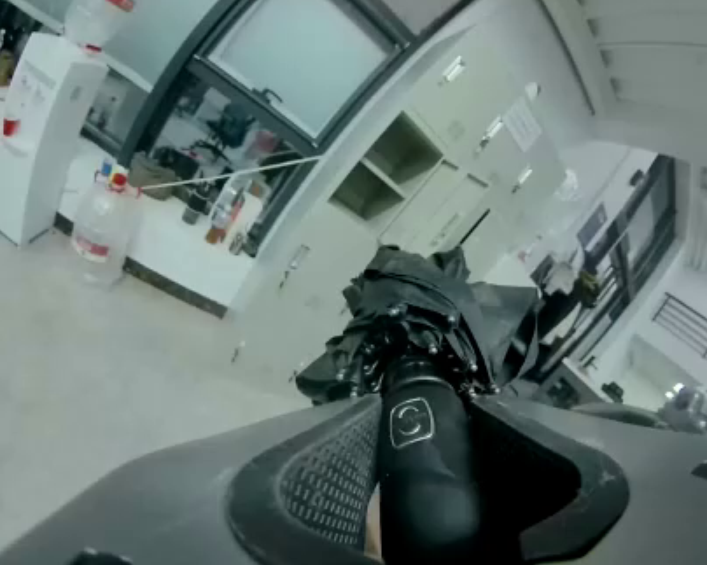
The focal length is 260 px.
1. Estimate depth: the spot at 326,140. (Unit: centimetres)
around 142.3 centimetres
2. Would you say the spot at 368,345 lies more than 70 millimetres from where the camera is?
yes
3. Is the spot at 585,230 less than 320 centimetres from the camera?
yes
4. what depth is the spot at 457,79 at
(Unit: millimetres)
around 763 millimetres
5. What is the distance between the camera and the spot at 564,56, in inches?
around 41.7 inches
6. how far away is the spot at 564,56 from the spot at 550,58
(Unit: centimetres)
around 15.3 centimetres
